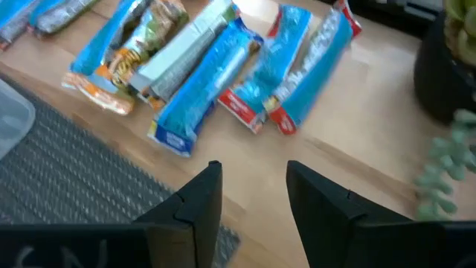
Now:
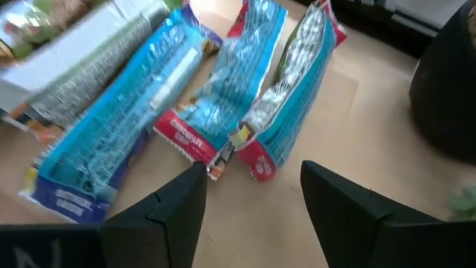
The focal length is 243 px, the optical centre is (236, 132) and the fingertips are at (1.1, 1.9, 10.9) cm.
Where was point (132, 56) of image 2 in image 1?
[204, 56]
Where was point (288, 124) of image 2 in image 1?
[304, 97]
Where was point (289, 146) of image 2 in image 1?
[304, 111]
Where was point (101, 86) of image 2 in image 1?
[186, 75]
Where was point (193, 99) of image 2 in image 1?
[241, 82]
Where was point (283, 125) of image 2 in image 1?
[300, 97]
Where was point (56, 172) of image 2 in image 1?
[166, 123]
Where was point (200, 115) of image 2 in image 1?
[246, 92]
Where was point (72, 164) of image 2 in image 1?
[174, 119]
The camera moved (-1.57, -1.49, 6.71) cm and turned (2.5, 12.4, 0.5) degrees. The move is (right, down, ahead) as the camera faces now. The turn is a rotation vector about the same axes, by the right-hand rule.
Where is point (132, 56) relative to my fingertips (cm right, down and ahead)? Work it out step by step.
In image 1: (204, 56)
Lens distortion: small
Corrected for the turn = (204, 56) rotated by (-2.5, -12.4, -0.5) degrees = (148, 64)
Disparity in x = 148 − 132 = 16 px
Pixels from centre = 148 − 236 = -88 px
Depth = (focal length × move right − pixels from centre × move ahead) ÷ disparity = (243 × (-1.57) − (-88) × 6.71) ÷ 16 = (-381.51 − (-590.48)) ÷ 16 = 208.97 ÷ 16 = 13.1 cm
Right of the camera = (x − centre x) × depth ÷ focal length = (132 − 236) × 13.1 ÷ 243 = -5.6 cm
Down from the camera = (y − centre y) × depth ÷ focal length = (56 − 132) × 13.1 ÷ 243 = -4.1 cm
From the fingertips = (right, down, depth) − fingertips = (-5.6, -4.1, 13.1) − (1.1, 1.9, 10.9) = (-6.7, -6.0, 2.2) cm
If I closed now, would that point be between the fingertips? no
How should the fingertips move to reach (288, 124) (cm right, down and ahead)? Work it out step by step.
In image 1: (304, 97)
Lens distortion: small
Corrected for the turn = (304, 97) rotated by (-2.5, -12.4, -0.5) degrees = (249, 108)
Disparity in x = 249 − 288 = -39 px
Pixels from centre = 249 − 236 = 13 px
Depth = (focal length × move right − pixels from centre × move ahead) ÷ disparity = (243 × (-1.57) − 13 × 6.71) ÷ (-39) = (-381.51 − 87.23) ÷ (-39) = -468.74 ÷ (-39) = 12.0 cm
Right of the camera = (x − centre x) × depth ÷ focal length = (288 − 236) × 12.0 ÷ 243 = 2.6 cm
Down from the camera = (y − centre y) × depth ÷ focal length = (124 − 132) × 12.0 ÷ 243 = -0.4 cm
From the fingertips = (right, down, depth) − fingertips = (2.6, -0.4, 12.0) − (1.1, 1.9, 10.9) = (1.5, -2.3, 1.1) cm
If I closed now, would that point be between the fingertips? no
